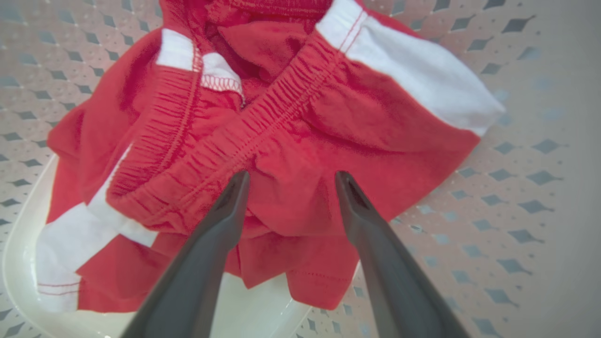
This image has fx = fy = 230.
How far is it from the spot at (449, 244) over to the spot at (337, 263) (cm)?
5.5
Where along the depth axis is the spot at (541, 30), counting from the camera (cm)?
7.5
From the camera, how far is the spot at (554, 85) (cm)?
7.9
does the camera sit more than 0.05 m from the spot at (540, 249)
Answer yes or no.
yes
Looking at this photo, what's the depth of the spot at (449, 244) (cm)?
10.1
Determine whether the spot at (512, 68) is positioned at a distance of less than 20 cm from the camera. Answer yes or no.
yes
